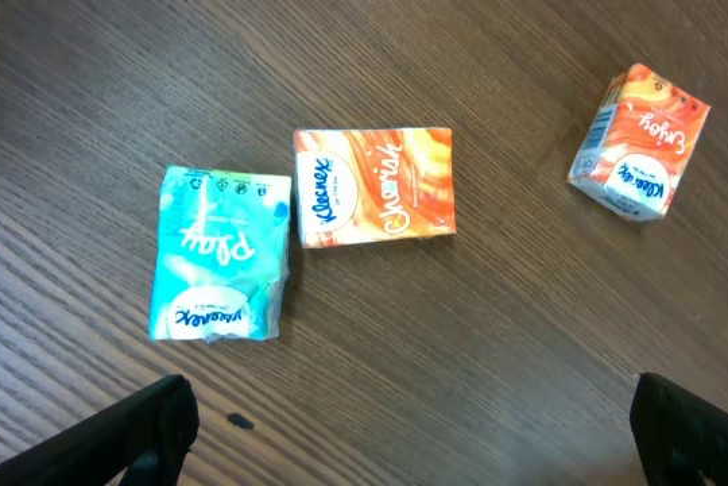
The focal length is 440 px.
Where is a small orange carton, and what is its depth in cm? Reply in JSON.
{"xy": [641, 142], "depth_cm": 23.5}
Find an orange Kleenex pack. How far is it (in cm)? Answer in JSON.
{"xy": [375, 188], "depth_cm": 19.7}
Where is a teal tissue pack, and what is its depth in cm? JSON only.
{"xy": [220, 253], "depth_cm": 17.3}
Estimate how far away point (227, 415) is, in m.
0.209
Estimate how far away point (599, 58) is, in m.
0.262
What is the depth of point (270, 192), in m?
0.180
